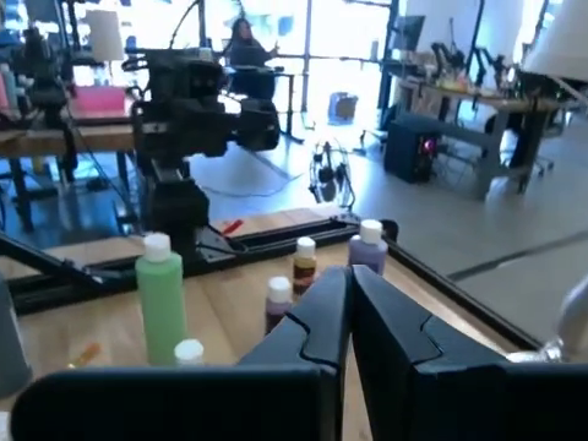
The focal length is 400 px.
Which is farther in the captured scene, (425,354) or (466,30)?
(466,30)

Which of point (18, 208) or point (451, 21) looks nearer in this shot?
point (18, 208)

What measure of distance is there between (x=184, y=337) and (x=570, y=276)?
2506 millimetres

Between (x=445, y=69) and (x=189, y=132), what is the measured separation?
3.503m

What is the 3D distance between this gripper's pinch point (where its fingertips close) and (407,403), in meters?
0.047

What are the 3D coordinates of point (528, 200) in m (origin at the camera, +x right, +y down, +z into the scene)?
(1.988, -0.171, 3.246)

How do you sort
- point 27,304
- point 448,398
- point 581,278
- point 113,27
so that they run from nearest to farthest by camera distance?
1. point 448,398
2. point 27,304
3. point 113,27
4. point 581,278

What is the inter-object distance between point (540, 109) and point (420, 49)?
4.758 feet

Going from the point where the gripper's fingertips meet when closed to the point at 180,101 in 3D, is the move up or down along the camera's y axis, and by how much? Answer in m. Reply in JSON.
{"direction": "up", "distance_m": 0.144}

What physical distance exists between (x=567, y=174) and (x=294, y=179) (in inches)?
110.36

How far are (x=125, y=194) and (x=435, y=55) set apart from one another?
2.803m

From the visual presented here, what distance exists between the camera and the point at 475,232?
271.8 cm

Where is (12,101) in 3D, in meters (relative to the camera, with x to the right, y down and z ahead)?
(-1.017, -0.434, 1.494)

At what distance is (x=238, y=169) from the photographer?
132.92 inches

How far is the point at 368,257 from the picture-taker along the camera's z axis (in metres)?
0.502

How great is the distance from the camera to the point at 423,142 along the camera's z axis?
332.0 cm

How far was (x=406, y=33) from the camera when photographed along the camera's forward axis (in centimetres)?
386.1

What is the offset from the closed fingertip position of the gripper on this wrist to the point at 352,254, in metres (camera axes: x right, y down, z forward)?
(0.059, 0.026, 0.406)

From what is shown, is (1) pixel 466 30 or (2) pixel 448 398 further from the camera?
(1) pixel 466 30

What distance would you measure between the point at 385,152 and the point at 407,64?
879 millimetres

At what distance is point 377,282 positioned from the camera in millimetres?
93

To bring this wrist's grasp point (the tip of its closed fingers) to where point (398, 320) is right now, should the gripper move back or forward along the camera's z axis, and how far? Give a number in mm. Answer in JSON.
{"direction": "back", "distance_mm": 36}

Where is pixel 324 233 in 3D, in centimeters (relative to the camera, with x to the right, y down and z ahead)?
(6.1, 2.5, 79.4)

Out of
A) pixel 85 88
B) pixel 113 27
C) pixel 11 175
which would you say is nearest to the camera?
pixel 85 88

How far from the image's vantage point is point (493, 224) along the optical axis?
2.827 metres

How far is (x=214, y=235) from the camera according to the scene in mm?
716

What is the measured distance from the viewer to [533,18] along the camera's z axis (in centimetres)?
385.4
